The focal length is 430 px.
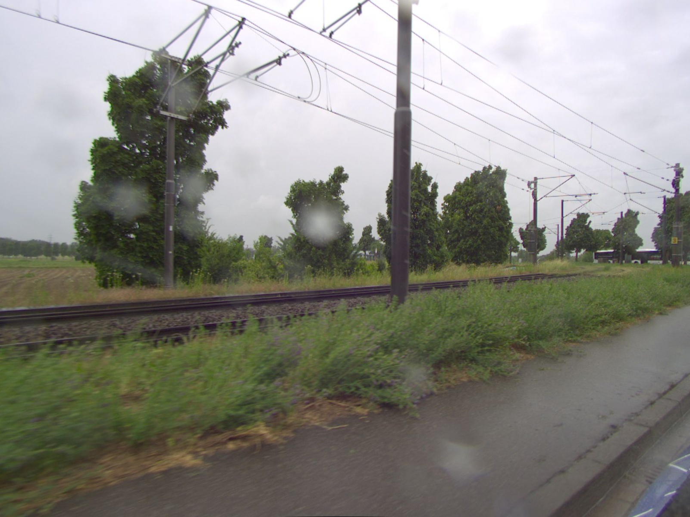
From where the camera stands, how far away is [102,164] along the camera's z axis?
1484cm

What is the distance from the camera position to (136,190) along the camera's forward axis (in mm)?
14979

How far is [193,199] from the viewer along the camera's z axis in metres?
17.2

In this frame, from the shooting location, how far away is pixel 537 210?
111ft

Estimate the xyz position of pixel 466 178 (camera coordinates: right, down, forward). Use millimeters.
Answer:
(11563, -7311, 40782)

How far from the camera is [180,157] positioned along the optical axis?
53.2ft

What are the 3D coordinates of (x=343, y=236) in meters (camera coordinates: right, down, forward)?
(-0.07, -1.17, 23.44)

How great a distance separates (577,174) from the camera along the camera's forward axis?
3257 centimetres

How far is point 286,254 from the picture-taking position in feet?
80.6

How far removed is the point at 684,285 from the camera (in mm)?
13651

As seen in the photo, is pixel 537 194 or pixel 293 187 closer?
pixel 293 187

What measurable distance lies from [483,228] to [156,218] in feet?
93.1

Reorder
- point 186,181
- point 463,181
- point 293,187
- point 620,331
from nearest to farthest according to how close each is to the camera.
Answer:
point 620,331
point 186,181
point 293,187
point 463,181

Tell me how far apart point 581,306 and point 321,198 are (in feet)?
54.7

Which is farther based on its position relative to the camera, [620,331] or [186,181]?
[186,181]

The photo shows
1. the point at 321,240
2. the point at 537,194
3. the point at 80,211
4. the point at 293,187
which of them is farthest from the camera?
the point at 537,194

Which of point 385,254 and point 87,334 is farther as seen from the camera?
point 385,254

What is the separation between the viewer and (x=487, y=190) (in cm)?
3790

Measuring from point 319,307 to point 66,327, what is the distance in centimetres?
532

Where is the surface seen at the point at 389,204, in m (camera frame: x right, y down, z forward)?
(3.08, -3.63, 29.94)

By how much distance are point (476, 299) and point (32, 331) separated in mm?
6962

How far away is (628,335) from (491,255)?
102 feet

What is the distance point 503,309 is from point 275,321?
4.50 m
